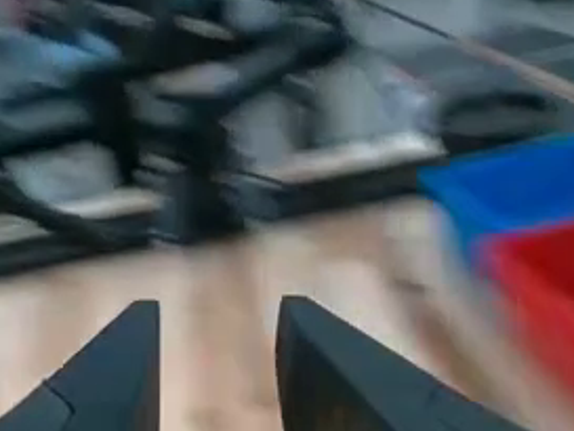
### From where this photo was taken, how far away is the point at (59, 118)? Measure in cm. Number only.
116.6

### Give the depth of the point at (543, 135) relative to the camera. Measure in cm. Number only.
71.8

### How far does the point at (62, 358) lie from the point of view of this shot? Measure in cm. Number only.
60.1

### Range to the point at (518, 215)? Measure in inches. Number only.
23.7

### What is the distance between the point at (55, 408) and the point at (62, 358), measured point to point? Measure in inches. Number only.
22.7

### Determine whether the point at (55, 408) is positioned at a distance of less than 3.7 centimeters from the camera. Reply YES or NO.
NO

